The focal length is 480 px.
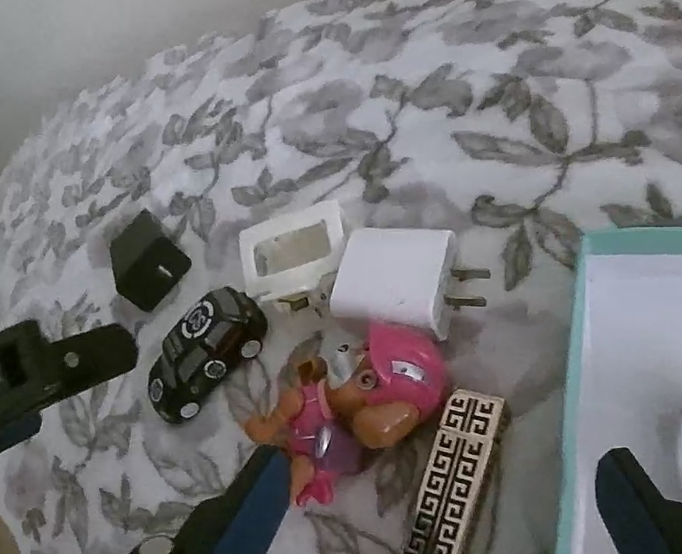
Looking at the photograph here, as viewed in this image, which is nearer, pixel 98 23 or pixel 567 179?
pixel 567 179

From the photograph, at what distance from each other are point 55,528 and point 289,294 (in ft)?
0.709

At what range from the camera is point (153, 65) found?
0.528m

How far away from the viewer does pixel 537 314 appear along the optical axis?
173mm

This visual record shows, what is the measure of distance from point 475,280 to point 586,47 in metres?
0.172

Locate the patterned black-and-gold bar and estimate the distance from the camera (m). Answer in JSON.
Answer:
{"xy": [450, 513], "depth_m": 0.136}

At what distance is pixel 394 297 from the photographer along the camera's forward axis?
17.4 cm

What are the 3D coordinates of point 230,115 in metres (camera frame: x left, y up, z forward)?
(0.089, 0.124, 0.352)

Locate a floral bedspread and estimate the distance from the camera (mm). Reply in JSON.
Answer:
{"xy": [509, 100], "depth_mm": 229}

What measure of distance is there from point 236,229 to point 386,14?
0.705 feet

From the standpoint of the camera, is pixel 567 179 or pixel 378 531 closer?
pixel 378 531

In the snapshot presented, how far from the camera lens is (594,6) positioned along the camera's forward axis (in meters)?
0.258

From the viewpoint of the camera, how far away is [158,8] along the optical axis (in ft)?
1.697

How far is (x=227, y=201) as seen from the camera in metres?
0.292

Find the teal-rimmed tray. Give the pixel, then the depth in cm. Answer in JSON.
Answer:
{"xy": [575, 365], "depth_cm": 12.8}

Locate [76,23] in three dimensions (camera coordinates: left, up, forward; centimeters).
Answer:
(40.9, 37.4, 56.2)

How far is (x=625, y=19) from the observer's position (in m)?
0.240

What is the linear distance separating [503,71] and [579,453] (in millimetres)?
216

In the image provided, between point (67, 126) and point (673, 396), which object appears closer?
point (673, 396)

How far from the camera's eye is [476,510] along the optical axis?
145mm
